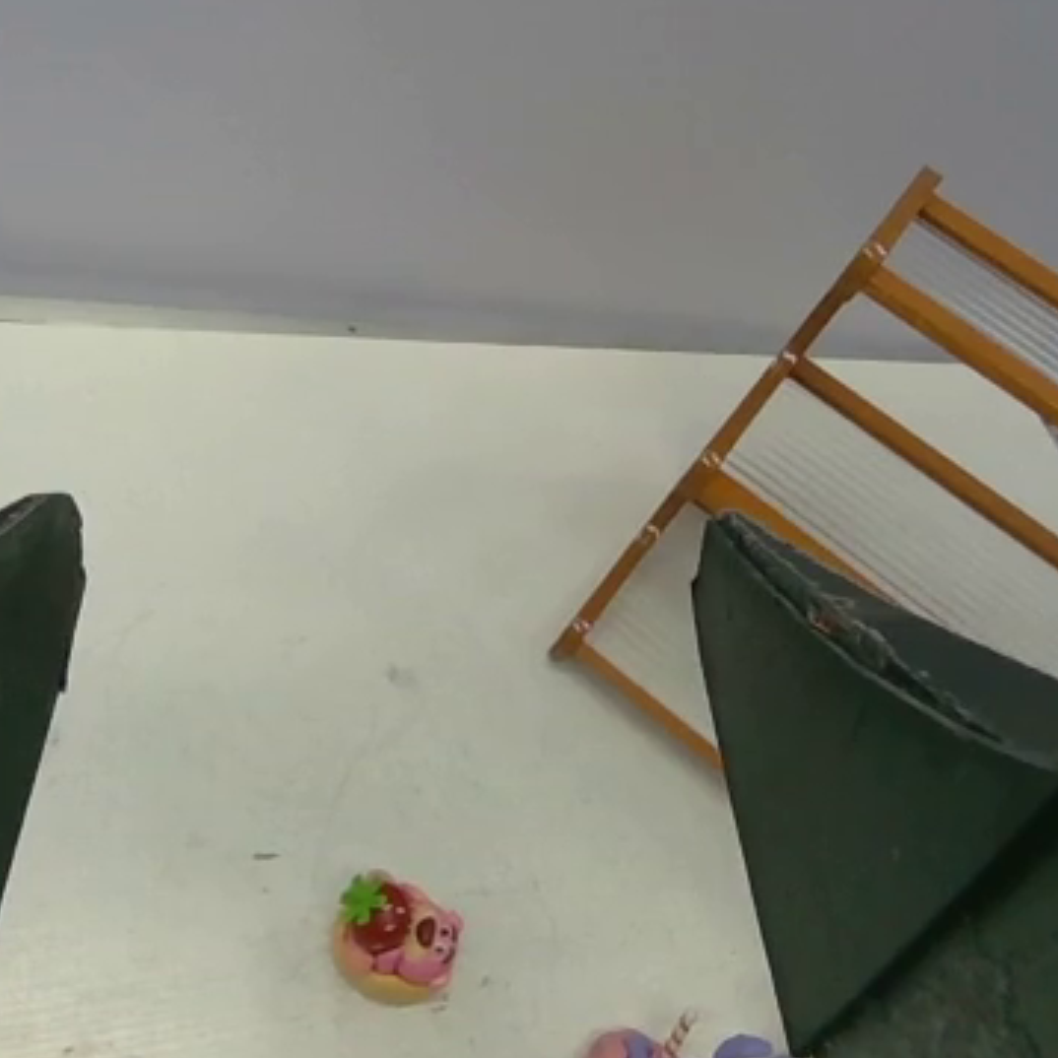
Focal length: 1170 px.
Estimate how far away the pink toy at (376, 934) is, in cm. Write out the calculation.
True size ~ 6.0 cm
Opposite edges: (334, 924), (454, 954)
Apparent size = sqrt((454 - 334)**2 + (954 - 924)**2) = 124 px
Depth = focal length * true size / apparent size = 1170 * 6.0 / 124 = 56.6 cm
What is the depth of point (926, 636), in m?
0.10
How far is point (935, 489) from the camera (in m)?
0.71
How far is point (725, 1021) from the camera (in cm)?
60.3
